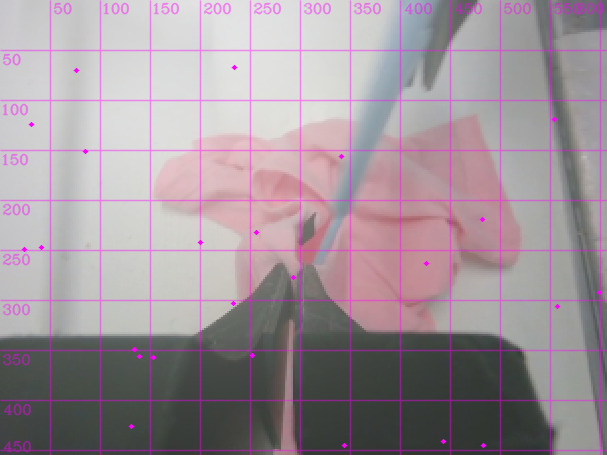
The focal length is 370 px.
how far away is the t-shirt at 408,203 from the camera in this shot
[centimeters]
30.8 centimeters
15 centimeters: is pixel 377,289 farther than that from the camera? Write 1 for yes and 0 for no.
1
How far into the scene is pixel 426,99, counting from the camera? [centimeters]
38.6 centimeters
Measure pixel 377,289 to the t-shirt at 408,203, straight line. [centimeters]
7.6 centimeters
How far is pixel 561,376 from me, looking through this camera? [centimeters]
33.1 centimeters
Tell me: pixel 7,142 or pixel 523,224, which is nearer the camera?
Pixel 523,224
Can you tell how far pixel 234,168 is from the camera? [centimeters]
37.2 centimeters
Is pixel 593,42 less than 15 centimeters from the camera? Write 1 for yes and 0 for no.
0
